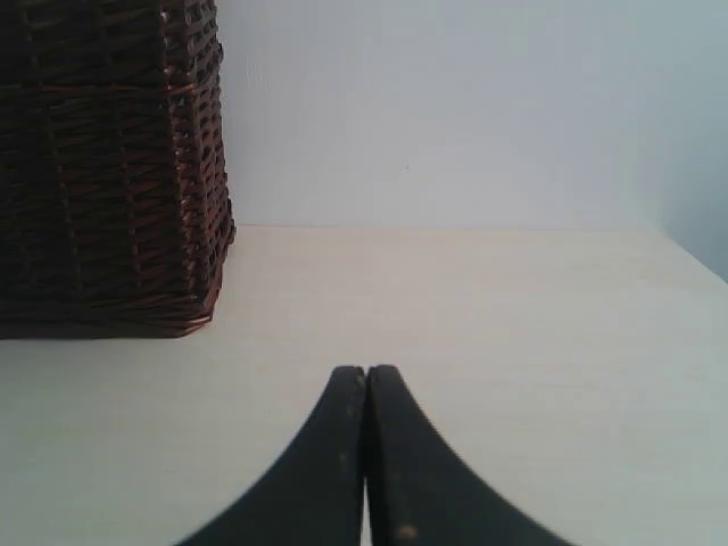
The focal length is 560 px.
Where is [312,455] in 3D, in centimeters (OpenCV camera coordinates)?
(-0.7, 3.0, 8.1)

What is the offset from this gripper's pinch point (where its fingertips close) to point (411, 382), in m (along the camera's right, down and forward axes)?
(0.036, 0.065, 0.301)

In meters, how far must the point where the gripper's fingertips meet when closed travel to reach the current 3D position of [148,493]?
0.256

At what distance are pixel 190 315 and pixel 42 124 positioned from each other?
0.178 m

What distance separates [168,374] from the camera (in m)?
0.407

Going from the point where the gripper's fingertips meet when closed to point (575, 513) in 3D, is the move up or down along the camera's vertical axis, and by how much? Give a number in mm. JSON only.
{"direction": "down", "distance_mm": 120}

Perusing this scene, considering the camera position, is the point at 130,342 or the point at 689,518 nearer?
the point at 689,518

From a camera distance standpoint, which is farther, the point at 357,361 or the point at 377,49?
the point at 377,49

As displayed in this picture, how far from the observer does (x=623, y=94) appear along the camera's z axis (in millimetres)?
633

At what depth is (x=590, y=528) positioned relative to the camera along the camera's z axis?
32.2 centimetres

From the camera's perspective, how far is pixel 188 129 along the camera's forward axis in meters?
0.400

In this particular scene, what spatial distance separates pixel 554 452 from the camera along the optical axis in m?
0.371

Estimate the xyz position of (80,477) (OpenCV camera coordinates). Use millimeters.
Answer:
(-163, 131, 327)

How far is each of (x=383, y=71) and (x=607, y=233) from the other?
1.104 ft

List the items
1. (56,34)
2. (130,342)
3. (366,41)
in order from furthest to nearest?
(366,41) → (130,342) → (56,34)

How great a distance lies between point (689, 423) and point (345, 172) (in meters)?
0.427

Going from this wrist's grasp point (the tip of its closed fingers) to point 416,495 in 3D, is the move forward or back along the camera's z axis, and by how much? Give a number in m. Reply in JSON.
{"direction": "back", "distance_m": 0.049}

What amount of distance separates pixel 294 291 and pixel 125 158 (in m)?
0.203

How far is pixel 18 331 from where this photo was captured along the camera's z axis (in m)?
0.423

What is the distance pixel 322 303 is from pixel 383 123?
241 millimetres

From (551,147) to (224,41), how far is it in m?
0.386

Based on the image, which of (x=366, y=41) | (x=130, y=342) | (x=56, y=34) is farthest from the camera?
(x=366, y=41)

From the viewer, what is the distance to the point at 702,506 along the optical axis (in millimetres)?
340

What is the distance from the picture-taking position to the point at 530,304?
533mm

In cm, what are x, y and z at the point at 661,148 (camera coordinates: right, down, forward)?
(35.4, -12.1, 66.7)

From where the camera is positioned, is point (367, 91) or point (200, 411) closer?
point (200, 411)

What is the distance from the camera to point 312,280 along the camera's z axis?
1.808 ft
